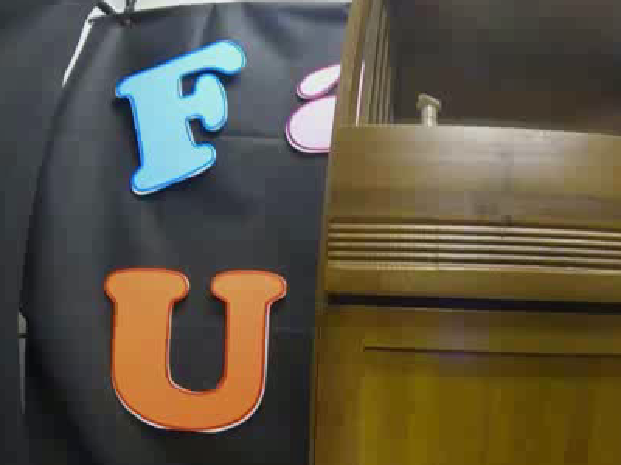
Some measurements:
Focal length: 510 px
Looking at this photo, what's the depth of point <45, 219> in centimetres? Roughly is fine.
74 centimetres
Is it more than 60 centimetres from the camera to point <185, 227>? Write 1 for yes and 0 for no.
1
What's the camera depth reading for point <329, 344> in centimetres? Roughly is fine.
32 centimetres
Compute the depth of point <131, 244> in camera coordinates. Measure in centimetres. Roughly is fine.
78 centimetres
